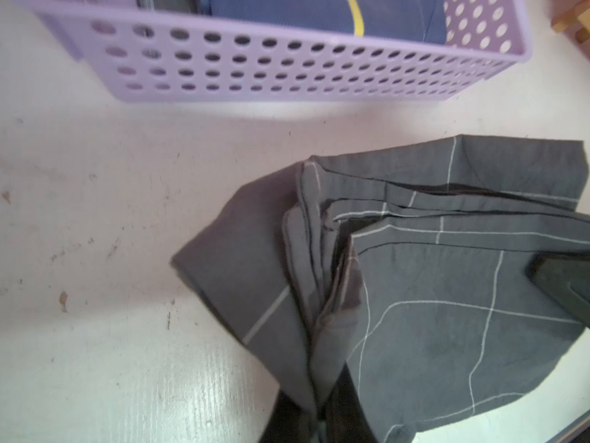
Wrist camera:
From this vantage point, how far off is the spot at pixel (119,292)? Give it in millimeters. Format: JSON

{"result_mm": 163}

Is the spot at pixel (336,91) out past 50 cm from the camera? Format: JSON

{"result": false}

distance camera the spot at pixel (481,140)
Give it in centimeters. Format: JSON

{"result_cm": 12.7}

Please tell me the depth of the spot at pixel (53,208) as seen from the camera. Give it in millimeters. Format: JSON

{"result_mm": 159}

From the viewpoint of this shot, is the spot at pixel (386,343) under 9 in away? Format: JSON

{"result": true}

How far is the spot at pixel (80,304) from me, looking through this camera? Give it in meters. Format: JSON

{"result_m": 0.158}

